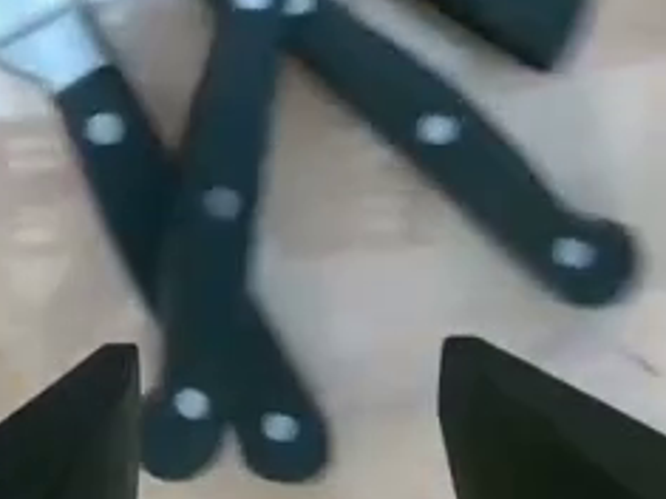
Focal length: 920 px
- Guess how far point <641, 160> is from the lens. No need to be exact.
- 8 inches.
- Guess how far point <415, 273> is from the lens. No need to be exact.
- 8 inches.
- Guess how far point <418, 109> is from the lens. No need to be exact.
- 7 inches.
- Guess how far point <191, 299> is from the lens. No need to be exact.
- 7 inches.
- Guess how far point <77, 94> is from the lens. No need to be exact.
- 7 inches.
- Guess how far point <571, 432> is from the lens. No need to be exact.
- 3 inches.
